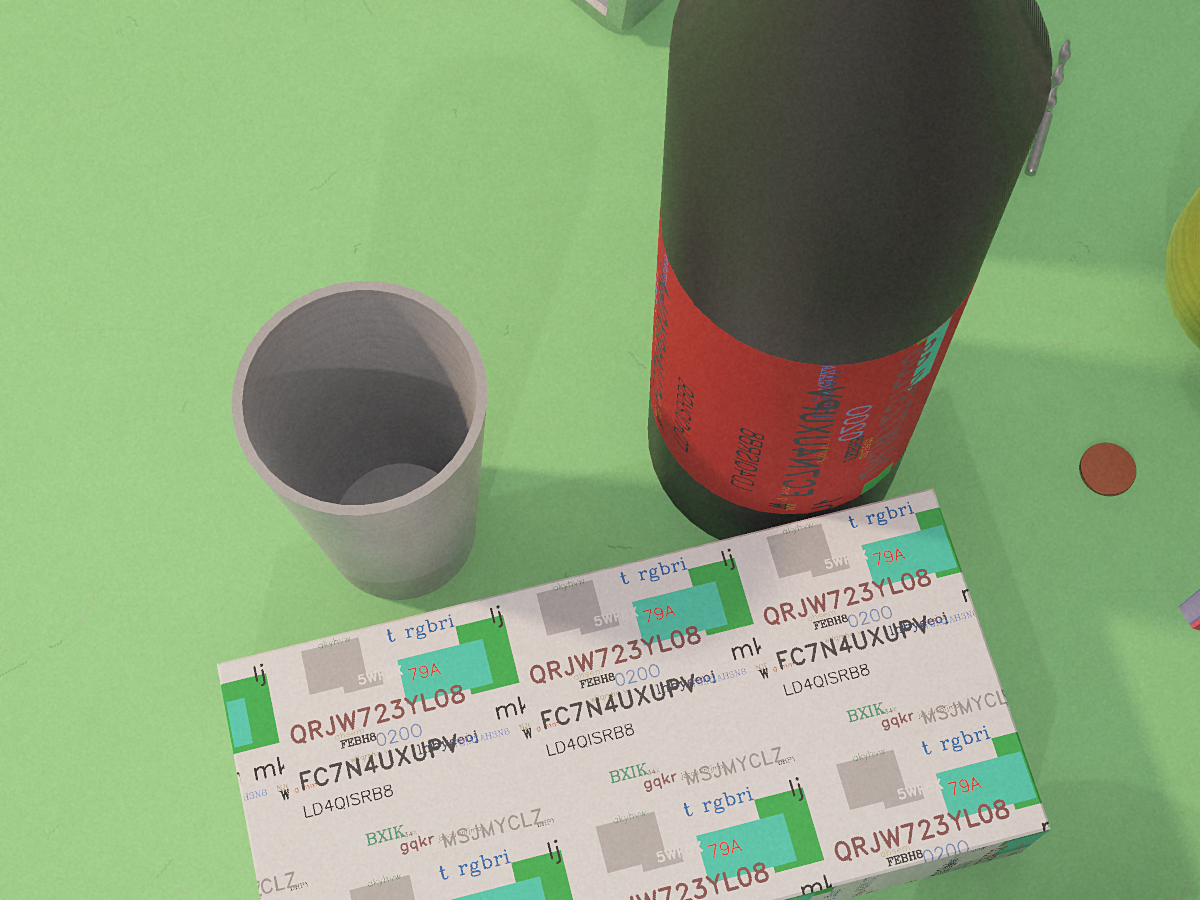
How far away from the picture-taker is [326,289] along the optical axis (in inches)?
20.99

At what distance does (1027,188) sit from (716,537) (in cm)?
17.9

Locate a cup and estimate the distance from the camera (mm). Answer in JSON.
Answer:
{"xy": [369, 430], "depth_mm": 608}

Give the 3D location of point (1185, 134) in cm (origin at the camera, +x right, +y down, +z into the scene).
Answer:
(21.7, -11.7, 68.4)

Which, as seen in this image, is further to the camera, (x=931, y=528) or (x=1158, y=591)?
(x=1158, y=591)

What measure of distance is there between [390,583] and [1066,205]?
0.931 feet

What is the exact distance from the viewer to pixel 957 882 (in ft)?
1.915

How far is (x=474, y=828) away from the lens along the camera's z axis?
546 mm

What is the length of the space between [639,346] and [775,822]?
0.608 feet

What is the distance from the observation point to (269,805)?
54.9cm

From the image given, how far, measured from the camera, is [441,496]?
1.712 feet

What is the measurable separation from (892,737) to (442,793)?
136 mm

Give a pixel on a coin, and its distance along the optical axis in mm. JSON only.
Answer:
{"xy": [1107, 469], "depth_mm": 633}

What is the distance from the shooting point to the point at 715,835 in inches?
21.47

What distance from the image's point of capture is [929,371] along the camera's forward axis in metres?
0.518

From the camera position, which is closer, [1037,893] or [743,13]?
[743,13]

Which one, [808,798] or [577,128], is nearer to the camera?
[808,798]

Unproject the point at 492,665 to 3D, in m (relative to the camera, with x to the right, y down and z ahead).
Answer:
(-0.033, 0.066, 0.565)

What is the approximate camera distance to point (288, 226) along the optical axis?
0.671 m
